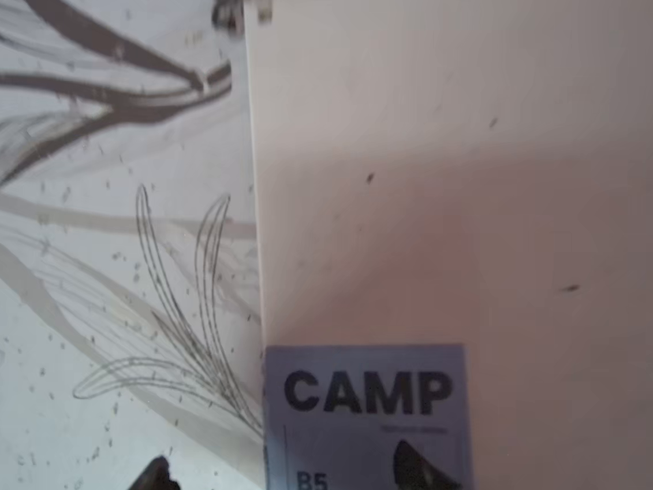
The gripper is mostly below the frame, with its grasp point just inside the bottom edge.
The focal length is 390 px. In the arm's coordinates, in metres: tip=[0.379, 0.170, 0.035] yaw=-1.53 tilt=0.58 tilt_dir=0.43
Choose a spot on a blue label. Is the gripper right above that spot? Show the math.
Blue label: pixel (365, 435)
Where the gripper would land: (304, 449)
Error right in the image ≈ 0.017 m
Error up in the image ≈ 0.004 m
Image right, in the arm's axes = (cos(yaw), sin(yaw)) = (cos(-1.53), sin(-1.53)) = (0.041, -0.999)
Image up, in the arm's axes = (-sin(yaw), cos(yaw)) = (0.999, 0.041)
Move = error right × image right + error up × image up = 0.017 × (0.041, -0.999) + 0.004 × (0.999, 0.041) = (0.005, -0.017) m
Goal = tip + move = (0.379, 0.170) + (0.005, -0.017) = (0.384, 0.153) m
Distance to move = √(0.005² + (-0.017)²) = 0.018 m
Lined up (within 0.02 m)? 0.018 < 0.02, so yes
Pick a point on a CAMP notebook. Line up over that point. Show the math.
CAMP notebook: pixel (521, 158)
Where the gripper would land: (304, 449)
Error right in the image ≈ 0.059 m
Error up in the image ≈ 0.077 m
Image right, in the arm's axes = (cos(yaw), sin(yaw)) = (cos(-1.53), sin(-1.53)) = (0.041, -0.999)
Image up, in the arm's axes = (-sin(yaw), cos(yaw)) = (0.999, 0.041)
Move = error right × image right + error up × image up = 0.059 × (0.041, -0.999) + 0.077 × (0.999, 0.041) = (0.079, -0.056) m
Goal = tip + move = (0.379, 0.170) + (0.079, -0.056) = (0.458, 0.114) m
Distance to move = √(0.079² + (-0.056)²) = 0.097 m
Lined up before the move (within 0.02 m)? 0.097 ≥ 0.02, so no
